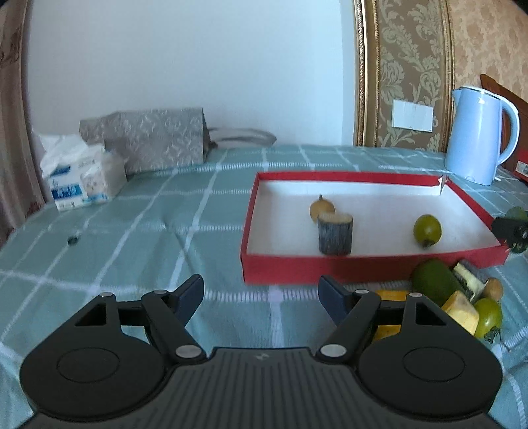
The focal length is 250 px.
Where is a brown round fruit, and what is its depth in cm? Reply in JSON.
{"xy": [321, 206], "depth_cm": 27.2}
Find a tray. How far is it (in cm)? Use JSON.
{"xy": [290, 247], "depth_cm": 25.0}
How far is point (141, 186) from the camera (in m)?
0.41
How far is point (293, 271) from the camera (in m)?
0.20
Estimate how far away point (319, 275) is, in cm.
19.5
